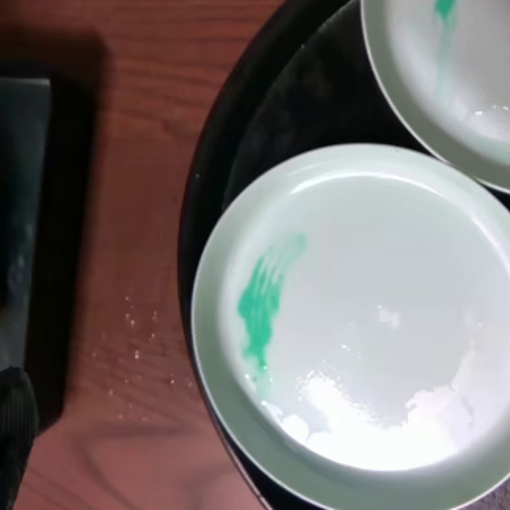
jaw tips to the round tray at [228, 134] forward along the tool axis (millimetres) = 210
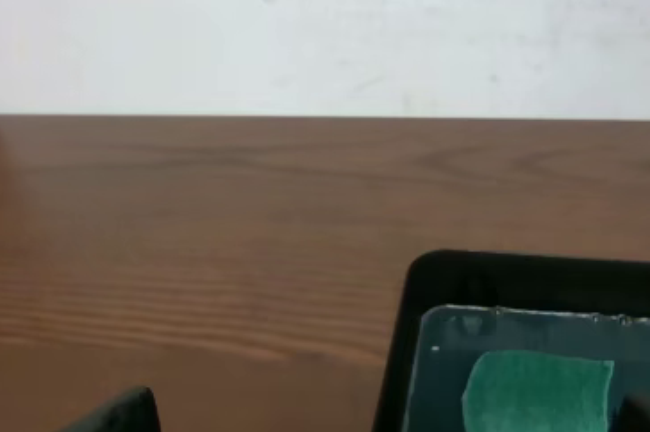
jaw tips to the sponge at [543, 427] forward along the tool axis (millimetres) = 113
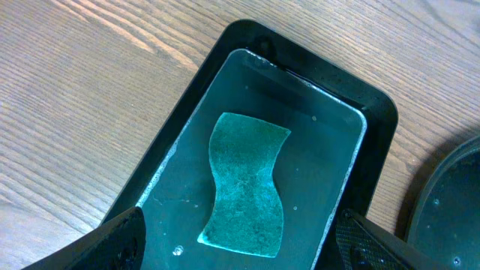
jaw tips to the small rectangular black tray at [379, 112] forward along the tool axis (millimetres) = 162
